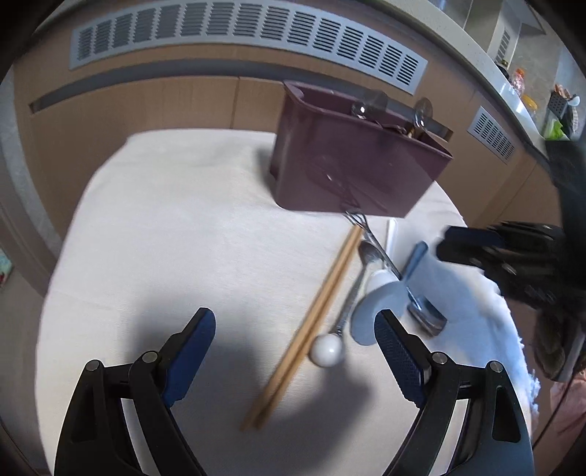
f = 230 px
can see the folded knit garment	false
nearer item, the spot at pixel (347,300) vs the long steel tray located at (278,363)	can't see any long steel tray
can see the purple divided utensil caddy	true
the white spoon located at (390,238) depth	0.230 metres
